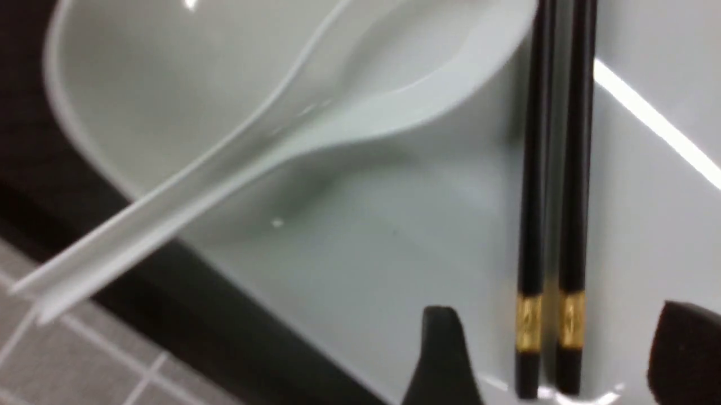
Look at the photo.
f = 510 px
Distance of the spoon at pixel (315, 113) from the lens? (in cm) I'd say 17.1 cm.
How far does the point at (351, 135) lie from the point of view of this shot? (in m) It's about 0.172 m away.
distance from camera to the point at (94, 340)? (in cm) It's roughly 19.4 cm from the lens.
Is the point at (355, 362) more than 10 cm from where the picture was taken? Yes
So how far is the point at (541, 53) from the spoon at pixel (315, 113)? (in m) Around 0.075 m.
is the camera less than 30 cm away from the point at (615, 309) Yes
